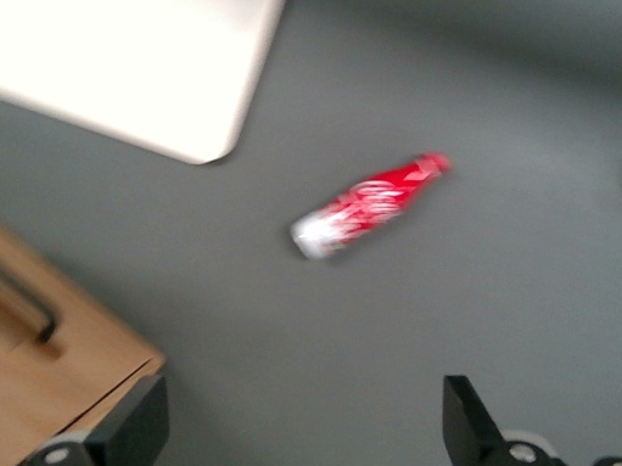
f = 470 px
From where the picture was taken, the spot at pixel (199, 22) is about 56 cm away.
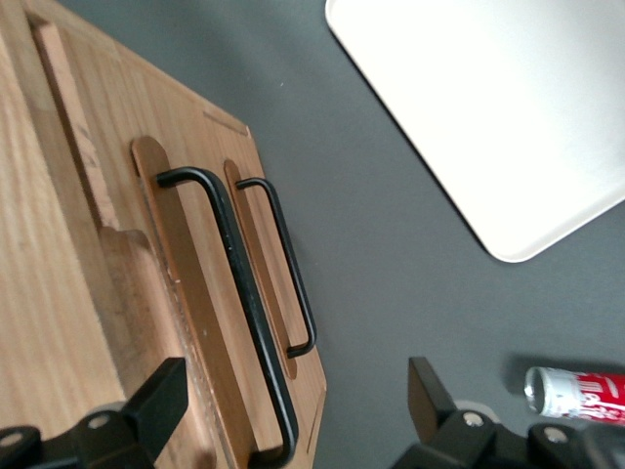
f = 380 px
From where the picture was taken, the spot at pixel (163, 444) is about 12 cm away.
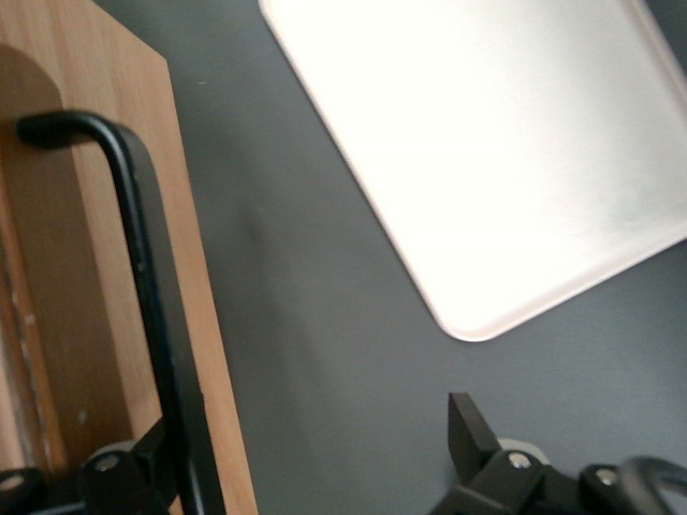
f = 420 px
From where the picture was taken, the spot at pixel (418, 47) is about 36 cm away.
